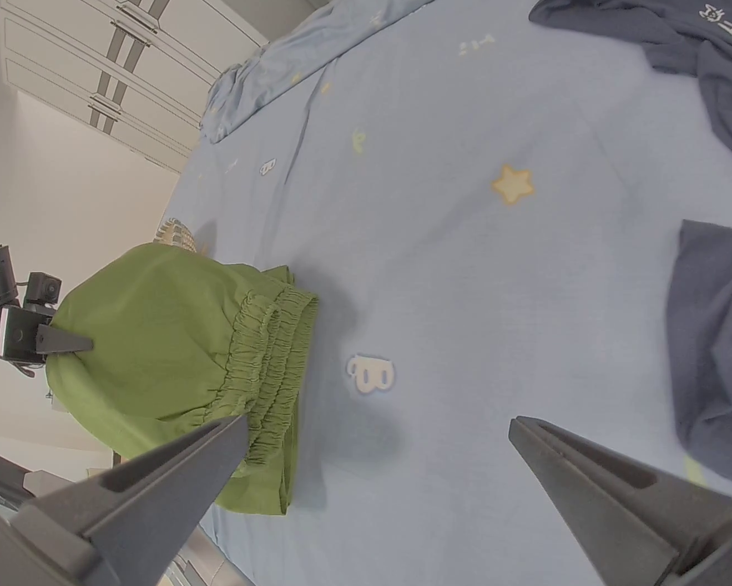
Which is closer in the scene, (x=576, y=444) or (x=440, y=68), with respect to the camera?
(x=576, y=444)

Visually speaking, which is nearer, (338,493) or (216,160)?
(338,493)

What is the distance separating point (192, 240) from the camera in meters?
0.552

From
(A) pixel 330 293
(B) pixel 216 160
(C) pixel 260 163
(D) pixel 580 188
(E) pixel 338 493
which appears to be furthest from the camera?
(B) pixel 216 160

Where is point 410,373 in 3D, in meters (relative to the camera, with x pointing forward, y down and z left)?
(0.221, 0.064, -0.035)

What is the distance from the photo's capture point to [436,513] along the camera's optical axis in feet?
0.570

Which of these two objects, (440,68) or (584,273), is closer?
(584,273)

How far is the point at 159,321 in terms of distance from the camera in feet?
0.695

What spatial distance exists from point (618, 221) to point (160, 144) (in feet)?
8.091

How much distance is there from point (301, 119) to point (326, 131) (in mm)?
123

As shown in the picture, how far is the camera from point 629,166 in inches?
6.03

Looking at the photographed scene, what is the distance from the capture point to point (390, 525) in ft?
0.622

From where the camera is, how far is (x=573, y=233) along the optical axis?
173 millimetres

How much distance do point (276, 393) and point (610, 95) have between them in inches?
15.34

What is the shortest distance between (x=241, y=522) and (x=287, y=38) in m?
1.005

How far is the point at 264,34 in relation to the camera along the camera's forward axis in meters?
0.902

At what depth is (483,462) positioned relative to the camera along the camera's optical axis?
0.169m

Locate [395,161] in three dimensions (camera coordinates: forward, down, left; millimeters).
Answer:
(300, -146, -33)

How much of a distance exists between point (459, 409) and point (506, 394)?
0.115 feet

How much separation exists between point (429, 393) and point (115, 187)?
3207 millimetres

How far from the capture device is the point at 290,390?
230 millimetres

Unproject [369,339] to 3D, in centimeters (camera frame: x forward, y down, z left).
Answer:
(25.4, 4.1, -0.3)

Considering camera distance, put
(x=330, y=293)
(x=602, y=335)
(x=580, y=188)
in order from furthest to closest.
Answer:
(x=330, y=293) → (x=580, y=188) → (x=602, y=335)
